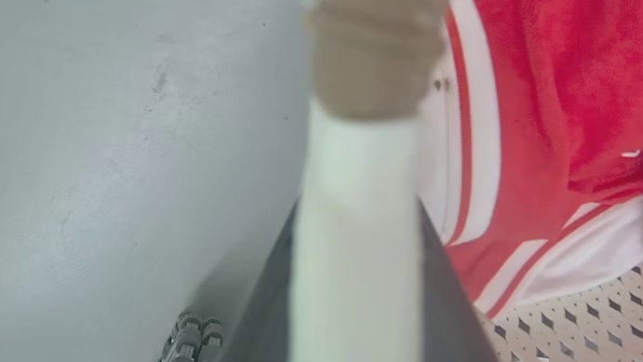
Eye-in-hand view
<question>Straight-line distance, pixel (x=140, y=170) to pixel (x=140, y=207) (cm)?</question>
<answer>roughly 3.4 centimetres</answer>
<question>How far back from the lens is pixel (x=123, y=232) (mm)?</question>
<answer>roughly 434 millimetres</answer>
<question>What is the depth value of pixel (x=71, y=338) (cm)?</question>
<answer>roughly 45.9 centimetres</answer>
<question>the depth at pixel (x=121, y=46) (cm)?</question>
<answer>roughly 38.6 centimetres</answer>
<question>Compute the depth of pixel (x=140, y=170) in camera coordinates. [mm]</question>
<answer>roughly 419 millimetres</answer>
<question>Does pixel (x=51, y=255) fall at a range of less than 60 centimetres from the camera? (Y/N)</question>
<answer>Y</answer>
